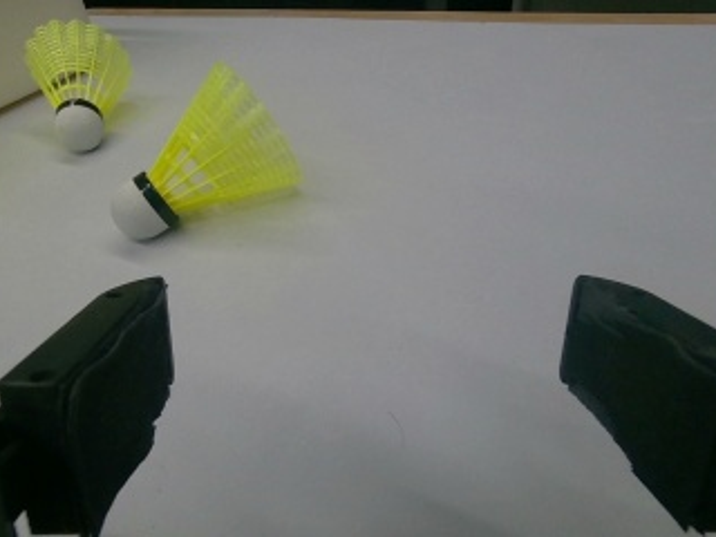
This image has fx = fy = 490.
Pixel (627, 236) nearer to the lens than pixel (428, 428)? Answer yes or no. no
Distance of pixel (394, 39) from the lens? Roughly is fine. 39 cm
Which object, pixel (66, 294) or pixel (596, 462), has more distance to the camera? pixel (66, 294)
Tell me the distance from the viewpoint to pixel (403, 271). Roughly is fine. 19 cm
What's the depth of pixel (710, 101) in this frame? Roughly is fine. 27 cm
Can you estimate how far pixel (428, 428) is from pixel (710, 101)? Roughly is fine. 25 cm
